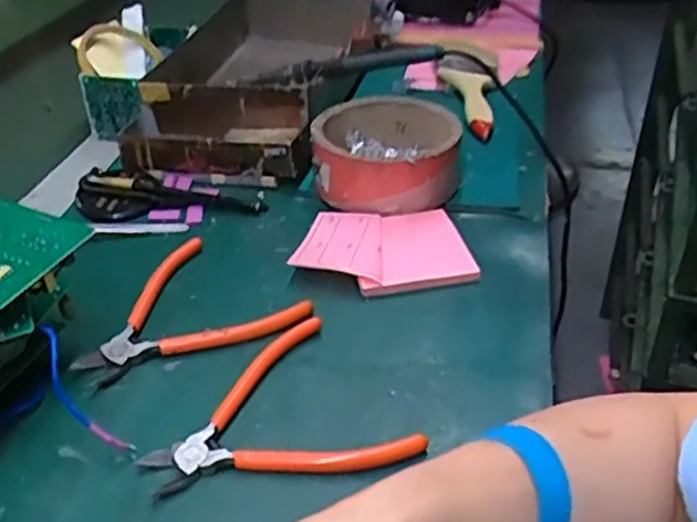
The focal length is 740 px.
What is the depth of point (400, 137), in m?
0.59
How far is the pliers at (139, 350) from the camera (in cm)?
49.4
